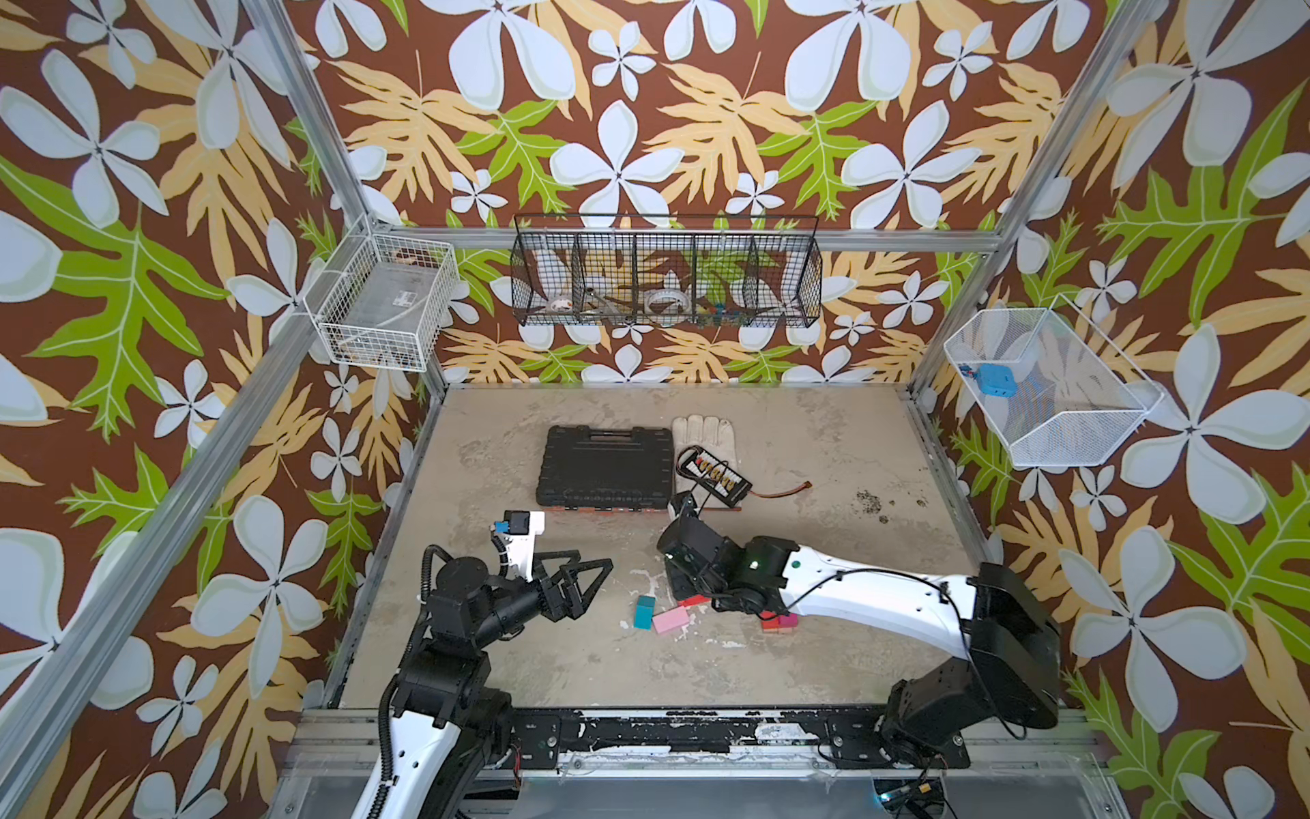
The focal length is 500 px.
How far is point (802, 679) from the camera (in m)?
0.815
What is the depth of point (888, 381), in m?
1.263
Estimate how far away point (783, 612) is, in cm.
56.8
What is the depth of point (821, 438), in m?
1.132
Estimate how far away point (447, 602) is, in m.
0.540
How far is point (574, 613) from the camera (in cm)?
62.2
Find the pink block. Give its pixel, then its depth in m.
(674, 618), 0.867 m
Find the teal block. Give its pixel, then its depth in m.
(643, 619), 0.869 m
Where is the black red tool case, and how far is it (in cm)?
(580, 469), 101.2 cm
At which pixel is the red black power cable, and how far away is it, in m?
(808, 484), 1.046 m
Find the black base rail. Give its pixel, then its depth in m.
(836, 738), 0.756 m
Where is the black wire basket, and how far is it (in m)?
(637, 269), 0.982 m
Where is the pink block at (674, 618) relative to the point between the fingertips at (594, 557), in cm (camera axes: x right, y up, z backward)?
12.1, -14.1, -14.9
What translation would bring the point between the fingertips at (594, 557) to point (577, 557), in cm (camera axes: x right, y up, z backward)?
-3.0, -0.8, -3.7
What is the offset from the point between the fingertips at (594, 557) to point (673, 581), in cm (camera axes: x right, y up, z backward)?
11.3, -3.3, 0.2
